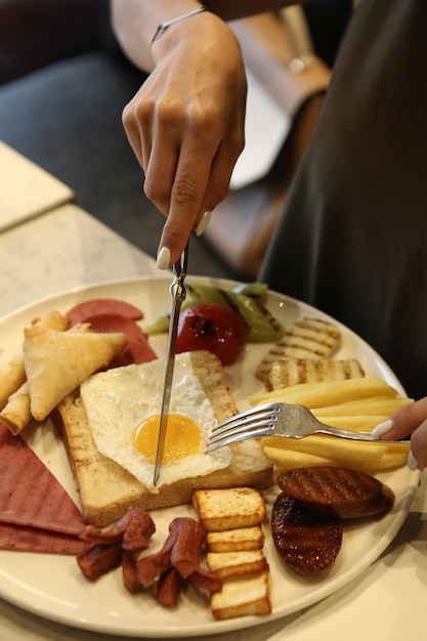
**Question:** I'd like the distance from the camera to the spot at (15, 195). (Unit: cm)
**Answer:** 82.1

**Question:** Estimate the distance from the camera to the fork. (Unit: cm)
**Answer:** 57.2

**Question:** How far do you reckon the knife @ (171, 352) is from the bread slice @ (125, 486) (cm)?
**Answer:** 7.9

